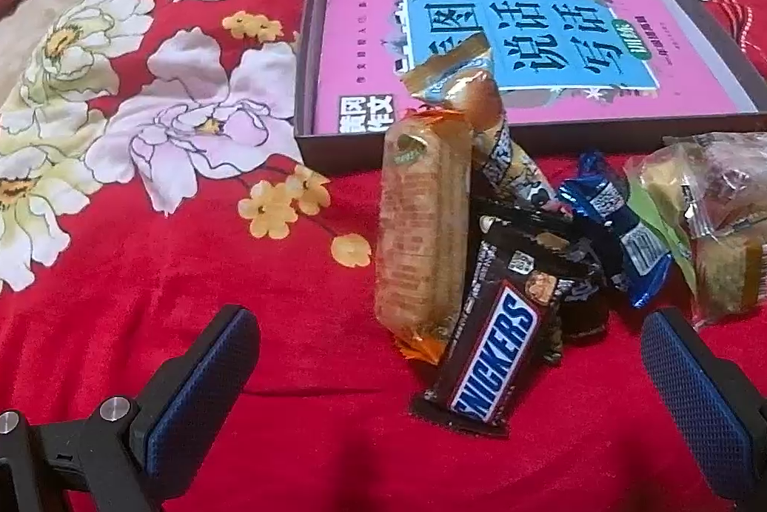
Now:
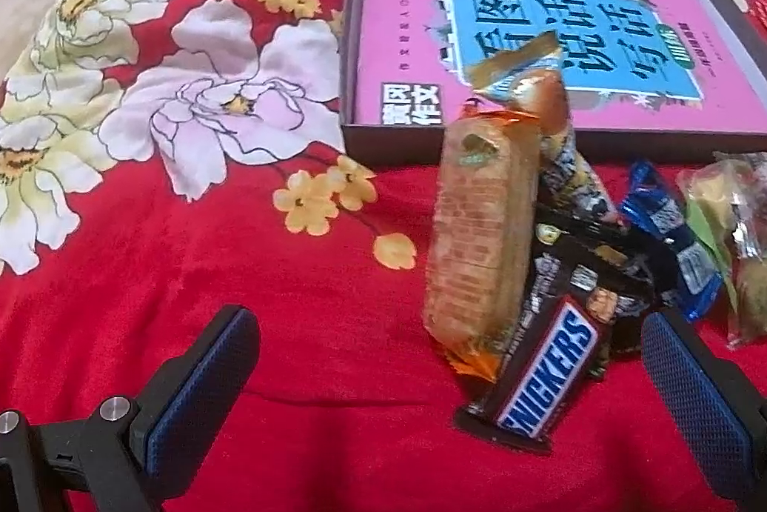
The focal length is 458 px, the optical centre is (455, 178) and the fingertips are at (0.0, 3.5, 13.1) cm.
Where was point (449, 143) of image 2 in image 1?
[387, 145]
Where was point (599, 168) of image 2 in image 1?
[544, 160]
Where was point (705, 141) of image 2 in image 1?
[659, 127]
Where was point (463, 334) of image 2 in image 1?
[406, 320]
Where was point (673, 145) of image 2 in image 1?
[624, 134]
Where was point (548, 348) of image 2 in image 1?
[491, 332]
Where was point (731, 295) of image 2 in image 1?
[687, 276]
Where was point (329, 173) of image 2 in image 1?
[287, 181]
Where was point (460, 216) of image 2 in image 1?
[399, 211]
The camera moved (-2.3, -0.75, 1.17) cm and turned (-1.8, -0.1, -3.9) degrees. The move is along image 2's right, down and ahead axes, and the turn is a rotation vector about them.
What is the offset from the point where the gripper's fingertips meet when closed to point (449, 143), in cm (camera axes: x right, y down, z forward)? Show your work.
In image 1: (387, 145)
Lens distortion: small
Without the rotation = (387, 145) rotated by (1.8, 0.1, 3.9) degrees = (391, 126)
Shift in x = 391 - 449 = -58 px
Pixels from centre = 391 - 455 = -64 px
Depth = (focal length · move right - pixels from centre · move ahead) / shift = (458 · (-2.3) - (-64) · 1.17) / (-58) = (-1053.4 - (-74.88)) / (-58) = -978.52 / (-58) = 16.9 cm
Right of the camera = (x - centre x) · depth / focal length = (449 - 455) · 16.9 / 458 = -0.2 cm
Down from the camera = (y - centre y) · depth / focal length = (143 - 178) · 16.9 / 458 = -1.3 cm
From the fingertips = (right, down, depth) - fingertips = (-0.2, -1.3, 16.9) - (0.0, 3.5, 13.1) = (-0.2, -4.8, 3.8) cm
Between the fingers? no
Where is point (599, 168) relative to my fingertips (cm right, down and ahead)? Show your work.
In image 1: (544, 160)
Lens distortion: small
Without the rotation = (544, 160) rotated by (1.8, 0.1, 3.9) degrees = (546, 152)
Shift in x = 546 - 599 = -53 px
Pixels from centre = 546 - 455 = 91 px
Depth = (focal length · move right - pixels from centre · move ahead) / shift = (458 · (-2.3) - 91 · 1.17) / (-53) = (-1053.4 - 106.47) / (-53) = -1159.87 / (-53) = 21.9 cm
Right of the camera ≈ 7.1 cm
Down from the camera ≈ -0.5 cm
From the fingertips = (right, down, depth) - fingertips = (7.1, -0.5, 21.9) - (0.0, 3.5, 13.1) = (7.1, -4.0, 8.8) cm
Between the fingers? no
